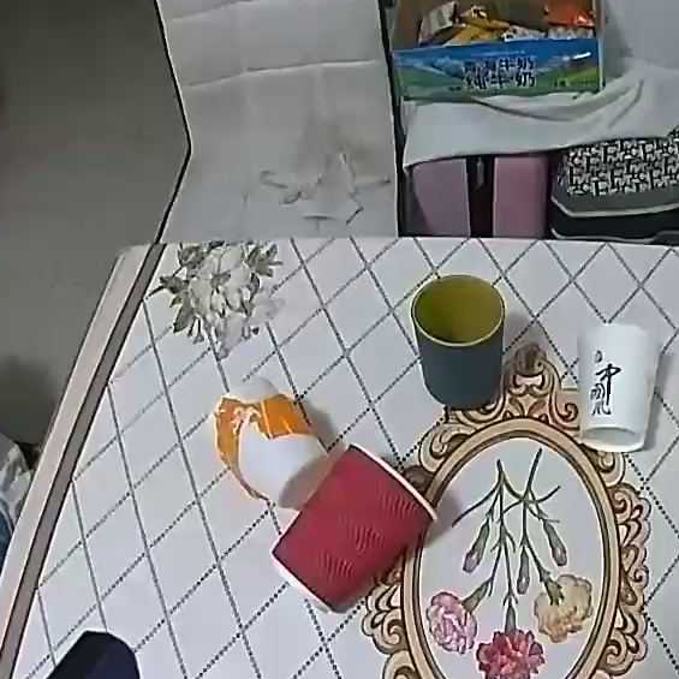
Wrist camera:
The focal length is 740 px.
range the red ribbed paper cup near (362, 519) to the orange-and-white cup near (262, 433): 11.2 cm
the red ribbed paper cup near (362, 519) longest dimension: 11.0 cm
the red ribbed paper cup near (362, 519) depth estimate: 52.5 cm
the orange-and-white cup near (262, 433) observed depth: 56.8 cm
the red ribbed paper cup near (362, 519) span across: 7.7 cm
